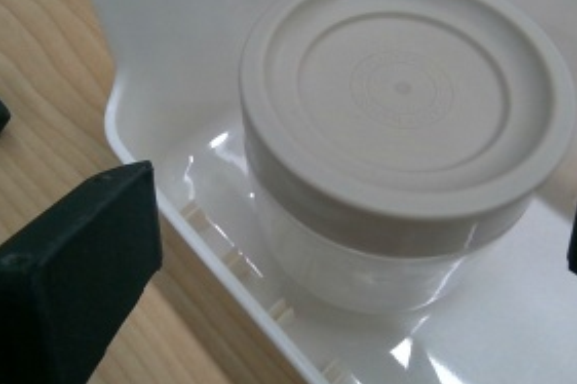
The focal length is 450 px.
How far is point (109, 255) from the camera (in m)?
0.072
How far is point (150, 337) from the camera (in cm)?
15.7
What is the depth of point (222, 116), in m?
0.199
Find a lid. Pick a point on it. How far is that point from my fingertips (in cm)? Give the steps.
Where the fingertips would meet: pixel (359, 179), depth ≈ 11.2 cm
Lid: pixel (407, 85), depth ≈ 11.0 cm
Ahead = object depth - fingertip depth = 11.0 - 11.2 = -0.2 cm
Right of the fingertips ≈ 1.2 cm
Down from the fingertips ≈ -2.3 cm
Distance = √(ahead² + right² + down²) = √((-0.2)² + 1.2² + (-2.3)²) = 2.6 cm
